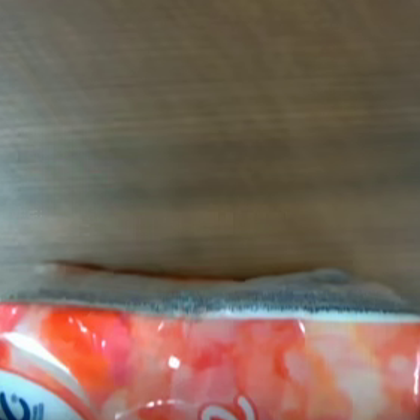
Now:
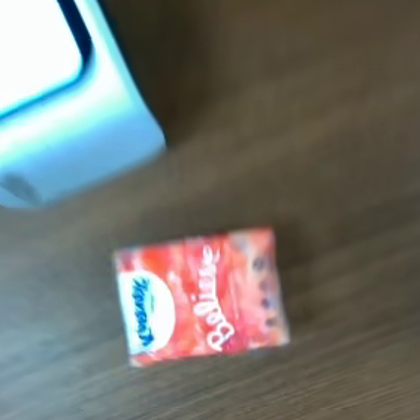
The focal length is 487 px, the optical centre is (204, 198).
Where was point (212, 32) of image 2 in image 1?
out of view
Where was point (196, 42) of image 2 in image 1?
out of view
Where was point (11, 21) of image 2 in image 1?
out of view
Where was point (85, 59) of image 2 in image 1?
out of view
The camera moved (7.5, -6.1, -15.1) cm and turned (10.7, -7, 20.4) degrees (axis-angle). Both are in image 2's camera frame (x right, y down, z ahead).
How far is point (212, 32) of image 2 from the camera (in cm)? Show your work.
In image 1: out of view, so can't triangulate
Depth ≈ 25.8 cm
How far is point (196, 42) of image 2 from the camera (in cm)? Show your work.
In image 1: out of view, so can't triangulate
Depth ≈ 25.9 cm
